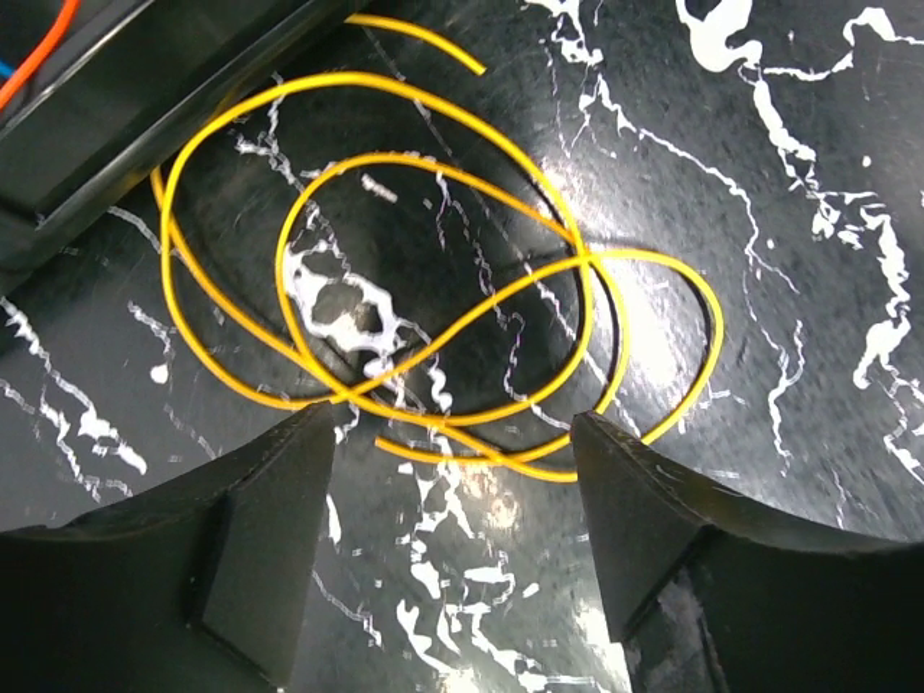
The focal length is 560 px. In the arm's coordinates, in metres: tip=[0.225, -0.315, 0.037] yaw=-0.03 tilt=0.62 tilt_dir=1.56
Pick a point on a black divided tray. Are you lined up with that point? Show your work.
Black divided tray: at (139, 72)
Where the gripper would land if lowered vertically: (459, 394)
Error right in the image ≈ -0.066 m
Error up in the image ≈ 0.082 m
Image right, in the arm's axes = (cos(yaw), sin(yaw)) = (cos(-0.03), sin(-0.03)) = (1.000, -0.030)
Image up, in the arm's axes = (-sin(yaw), cos(yaw)) = (0.030, 1.000)
Move = error right × image right + error up × image up = -0.066 × (1.000, -0.030) + 0.082 × (0.030, 1.000) = (-0.064, 0.084) m
Target = tip + move = (0.225, -0.315) + (-0.064, 0.084) = (0.161, -0.231) m
Distance to move = √((-0.064)² + 0.084²) = 0.106 m
Lined up (within 0.02 m)? 0.106 ≥ 0.02, so no
